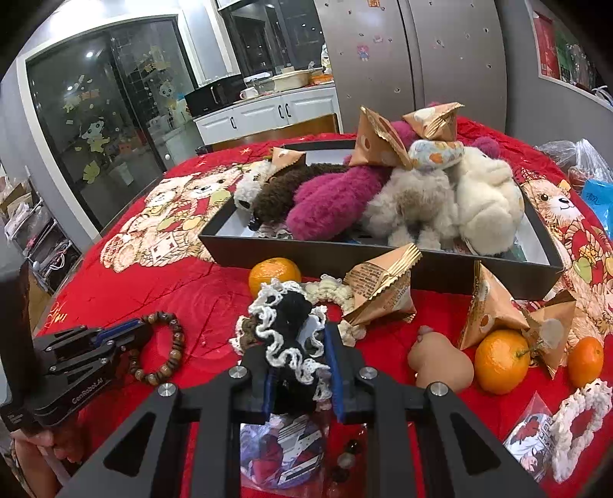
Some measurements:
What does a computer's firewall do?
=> It monitors network traffic and blocks connections that its security rules don't allow.
Camera distance of the spot at pixel x=428, y=132, in inches? Roughly is fine. Number only.
=> 6
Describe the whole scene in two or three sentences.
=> A black gripper reaches over a table crowded with plush items, round orange fruit, shiny brown-gold wrappers and beaded bracelets. A large open box in the middle holds several fluffy toys in purple, grey and cream. Behind the table are white cabinets, grey doors and a dark glass sliding door.
Which has the lower depth value, the spot at pixel x=330, y=280 or the spot at pixel x=447, y=275?
=> spot at pixel x=447, y=275
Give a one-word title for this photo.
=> Clutter
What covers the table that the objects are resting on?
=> A red tablecloth printed with cartoon animal pictures covers the table.
In terms of depth, which comes first from the camera: the spot at pixel x=266, y=347 or the dark tray at x=306, y=253?
=> spot at pixel x=266, y=347
